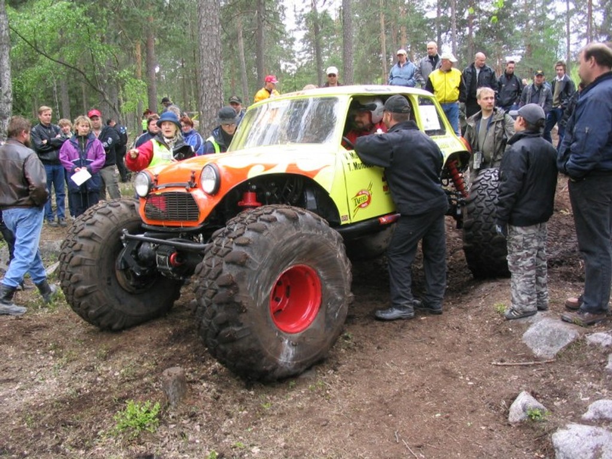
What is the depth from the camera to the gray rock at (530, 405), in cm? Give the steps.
Edges: (533, 397), (510, 423)
Physical size parallel to the image plane ≈ 22.5 cm
Size in pixels = √((533 - 510)² + (423 - 397)²) = 35 px
Focal length ≈ 500 px
Distance = focal length × physical size / size in pixels = 500 × 22.5 / 35 = 321.4 cm
